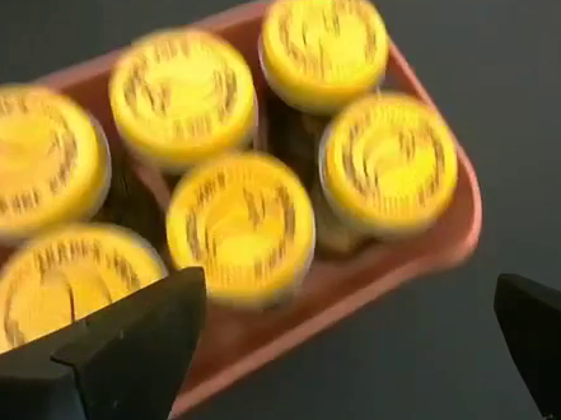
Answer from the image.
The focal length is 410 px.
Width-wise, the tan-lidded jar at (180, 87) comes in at 4.8 centimeters.
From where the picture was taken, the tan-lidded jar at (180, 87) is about 14.0 centimeters away.
